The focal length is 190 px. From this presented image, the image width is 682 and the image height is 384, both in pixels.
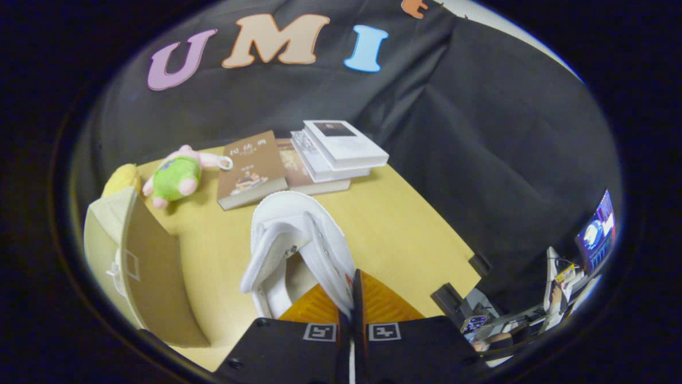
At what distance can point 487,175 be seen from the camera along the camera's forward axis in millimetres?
699

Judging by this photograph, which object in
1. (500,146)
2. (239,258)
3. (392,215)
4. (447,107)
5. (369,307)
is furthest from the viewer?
(447,107)

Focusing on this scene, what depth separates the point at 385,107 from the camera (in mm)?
892

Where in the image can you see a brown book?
[249, 170]

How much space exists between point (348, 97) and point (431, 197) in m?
0.769

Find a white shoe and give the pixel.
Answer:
[302,241]

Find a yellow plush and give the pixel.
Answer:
(122,179)

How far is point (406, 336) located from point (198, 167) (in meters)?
0.497

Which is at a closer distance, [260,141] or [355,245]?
[355,245]

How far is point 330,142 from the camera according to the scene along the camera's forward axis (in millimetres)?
515

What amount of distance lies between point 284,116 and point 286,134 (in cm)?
10.0

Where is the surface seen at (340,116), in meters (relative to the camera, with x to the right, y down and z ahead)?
(-0.009, -0.417, 0.837)

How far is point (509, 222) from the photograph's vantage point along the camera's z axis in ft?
2.023

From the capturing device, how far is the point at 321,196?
487mm

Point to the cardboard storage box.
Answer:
(147, 269)

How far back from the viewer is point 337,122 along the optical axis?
0.689 metres

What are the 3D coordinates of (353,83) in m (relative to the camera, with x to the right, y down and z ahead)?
(0.046, -0.573, 0.723)

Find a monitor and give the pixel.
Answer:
(597, 228)

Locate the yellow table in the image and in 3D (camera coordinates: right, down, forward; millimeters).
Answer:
(394, 228), at (135, 106, 452)

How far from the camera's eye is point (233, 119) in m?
0.633

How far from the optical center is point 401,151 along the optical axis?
1.109 meters

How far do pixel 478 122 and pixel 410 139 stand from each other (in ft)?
1.454

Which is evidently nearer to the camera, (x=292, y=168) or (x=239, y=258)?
(x=239, y=258)
